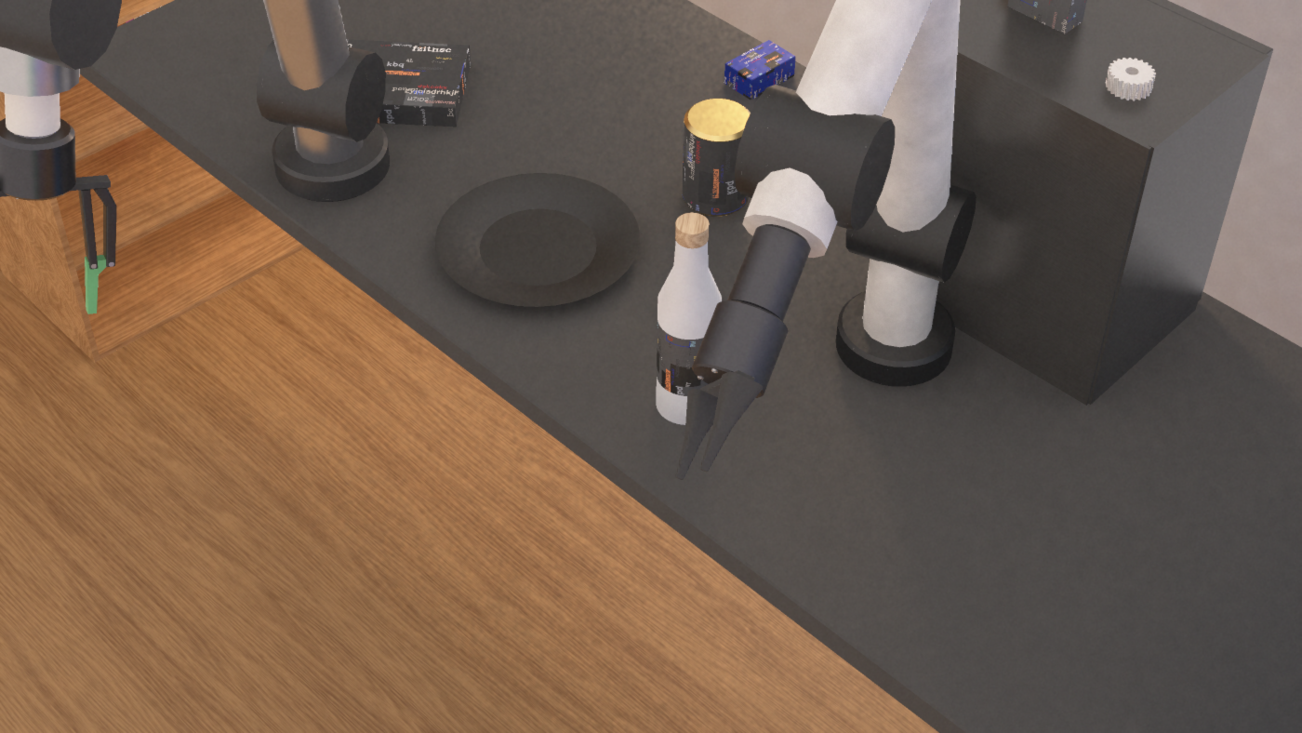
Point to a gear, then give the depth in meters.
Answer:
[1130,78], 1.678 meters

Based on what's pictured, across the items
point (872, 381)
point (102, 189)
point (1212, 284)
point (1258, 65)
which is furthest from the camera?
point (1212, 284)

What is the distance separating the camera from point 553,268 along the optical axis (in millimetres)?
1988

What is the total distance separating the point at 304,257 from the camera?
3.16m

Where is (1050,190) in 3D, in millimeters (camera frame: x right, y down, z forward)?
(370, -163, 1742)

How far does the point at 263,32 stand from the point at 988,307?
0.98m

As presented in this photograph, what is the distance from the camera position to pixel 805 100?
4.737 feet

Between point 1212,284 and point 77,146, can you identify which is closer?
point 1212,284

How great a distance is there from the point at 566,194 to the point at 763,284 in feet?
2.25

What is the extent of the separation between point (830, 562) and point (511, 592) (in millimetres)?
1017

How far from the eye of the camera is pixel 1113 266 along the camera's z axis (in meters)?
1.74

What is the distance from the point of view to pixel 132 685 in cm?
253.3

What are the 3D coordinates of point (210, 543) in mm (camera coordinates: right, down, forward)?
(-635, 255, 2710)

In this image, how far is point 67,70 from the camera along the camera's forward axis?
148.3 centimetres

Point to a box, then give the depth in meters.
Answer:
(759, 69), 2.203 meters

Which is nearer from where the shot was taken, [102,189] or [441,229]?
[102,189]

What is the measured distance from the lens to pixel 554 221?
6.702ft

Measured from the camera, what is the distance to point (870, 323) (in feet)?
6.12

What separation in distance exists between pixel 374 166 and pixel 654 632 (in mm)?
856
